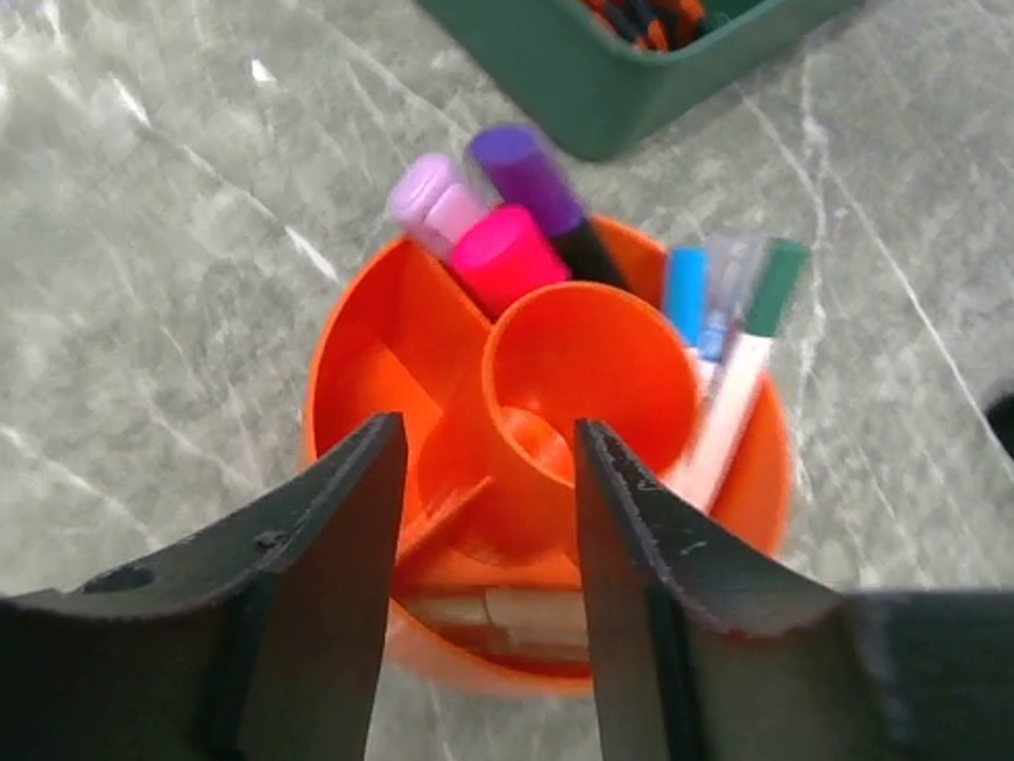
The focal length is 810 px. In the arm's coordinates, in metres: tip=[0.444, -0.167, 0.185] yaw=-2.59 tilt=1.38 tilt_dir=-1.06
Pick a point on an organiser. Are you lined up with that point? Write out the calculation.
Organiser: at (586, 356)
Going straight down, the gripper lands at: (436, 542)
Gap right in the picture ≈ 0.041 m
Gap up in the picture ≈ 0.058 m
Picture right, in the arm's axes = (cos(yaw), sin(yaw)) = (cos(-2.59), sin(-2.59)) = (-0.852, -0.524)
Picture up, in the arm's axes = (-sin(yaw), cos(yaw)) = (0.524, -0.852)
Move = gap right · picture right + gap up · picture up = 0.041 · (-0.852, -0.524) + 0.058 · (0.524, -0.852) = (-0.005, -0.071) m
Goal = tip + move = (0.444, -0.167) + (-0.005, -0.071) = (0.439, -0.238) m
Distance to move = √((-0.005)² + (-0.071)²) = 0.071 m
Lined up (within 0.02 m)? 0.071 ≥ 0.02, so no
